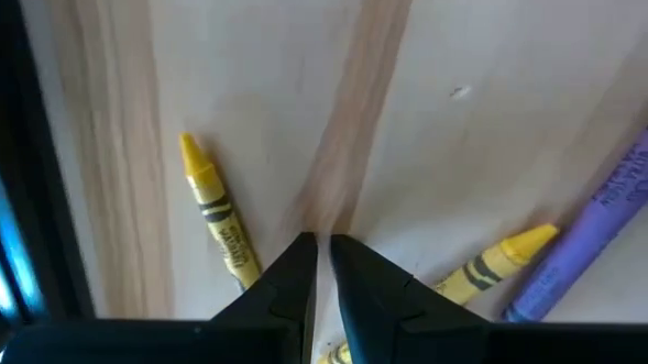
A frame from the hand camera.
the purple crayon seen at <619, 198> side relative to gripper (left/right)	right
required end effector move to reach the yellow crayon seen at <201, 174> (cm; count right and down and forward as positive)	[-3.6, -2.6, -0.5]
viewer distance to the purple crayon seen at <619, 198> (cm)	7.6
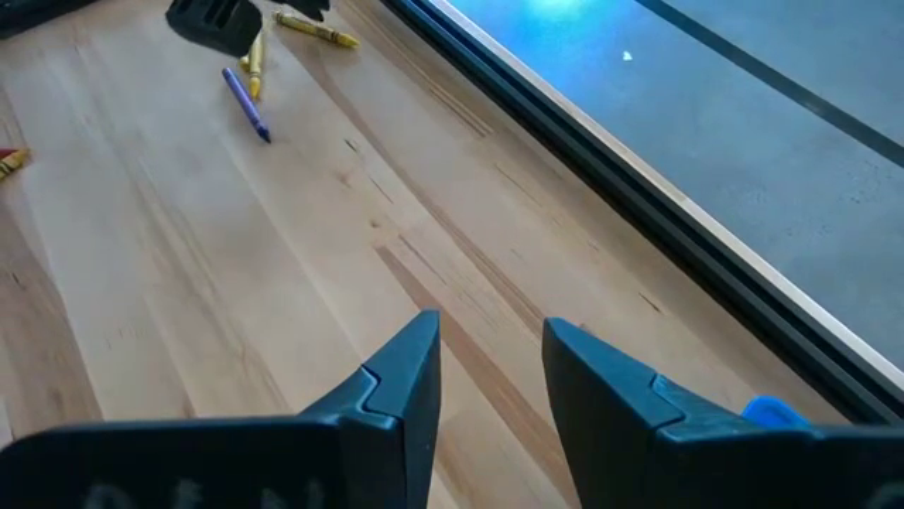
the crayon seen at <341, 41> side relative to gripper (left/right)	left
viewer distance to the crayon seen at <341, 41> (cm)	38.6
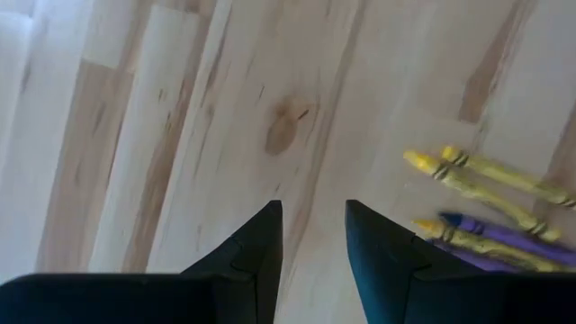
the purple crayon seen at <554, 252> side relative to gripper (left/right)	right
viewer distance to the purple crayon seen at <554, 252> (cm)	16.6
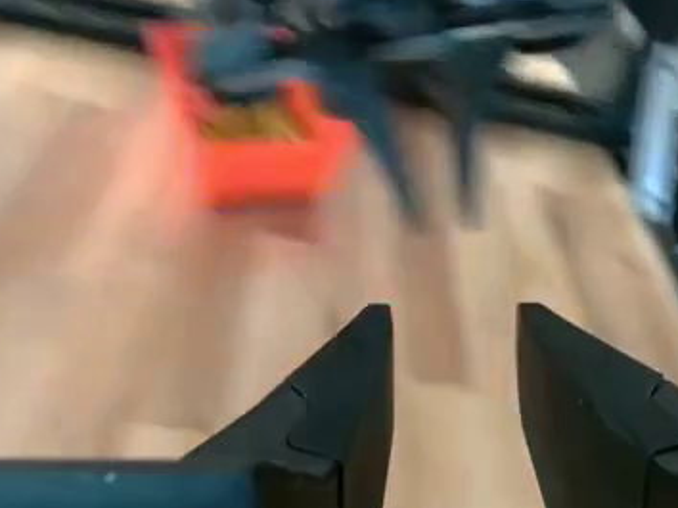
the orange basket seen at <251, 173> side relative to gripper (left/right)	left
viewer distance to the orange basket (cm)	41.1
